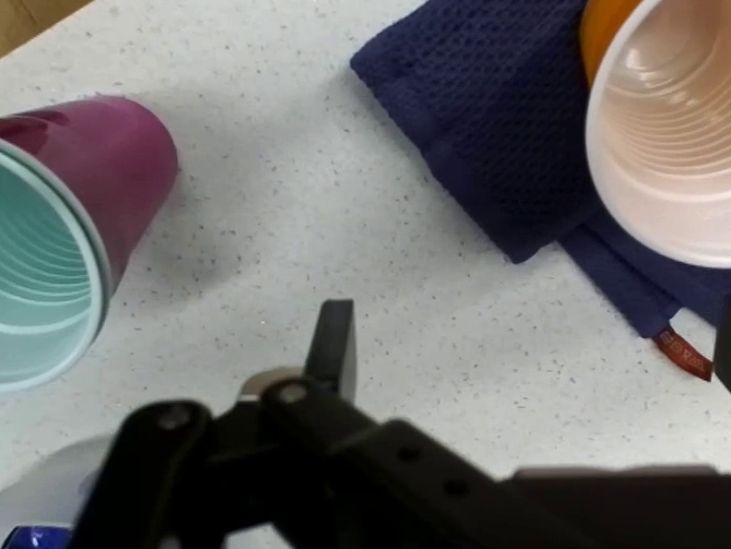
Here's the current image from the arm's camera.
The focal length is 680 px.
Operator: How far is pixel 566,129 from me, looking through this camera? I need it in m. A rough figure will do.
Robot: 0.31 meters.
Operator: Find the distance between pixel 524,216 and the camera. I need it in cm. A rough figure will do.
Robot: 32 centimeters.
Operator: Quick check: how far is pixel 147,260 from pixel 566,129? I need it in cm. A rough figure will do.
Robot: 22 centimeters.
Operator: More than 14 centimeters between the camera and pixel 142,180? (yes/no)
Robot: Yes.
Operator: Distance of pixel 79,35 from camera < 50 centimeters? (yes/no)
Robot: Yes.
